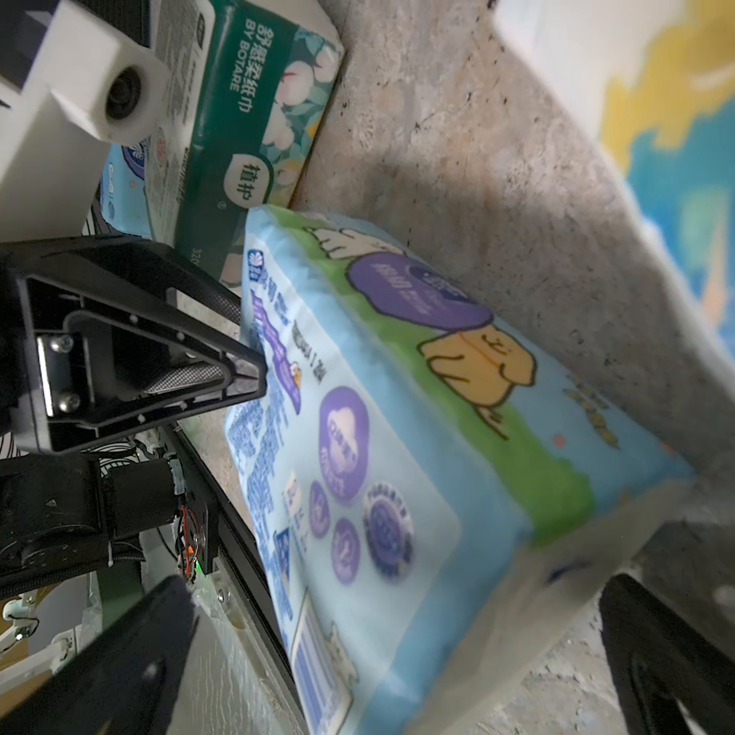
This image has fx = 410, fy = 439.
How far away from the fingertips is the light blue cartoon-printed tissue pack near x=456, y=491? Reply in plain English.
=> About 43mm.
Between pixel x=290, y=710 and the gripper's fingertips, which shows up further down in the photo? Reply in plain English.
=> In the photo, pixel x=290, y=710 appears further down.
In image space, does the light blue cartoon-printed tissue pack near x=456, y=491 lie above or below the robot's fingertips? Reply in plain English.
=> In the picture, the light blue cartoon-printed tissue pack near x=456, y=491 is above the robot's fingertips.
